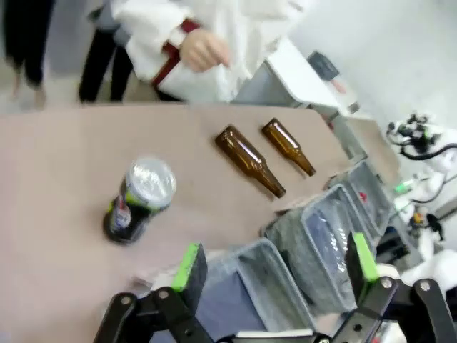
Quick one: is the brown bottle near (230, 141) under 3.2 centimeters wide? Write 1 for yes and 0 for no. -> 0
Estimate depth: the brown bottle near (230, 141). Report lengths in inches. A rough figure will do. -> Close to 21 inches.
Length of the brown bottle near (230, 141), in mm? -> Probably 192 millimeters.
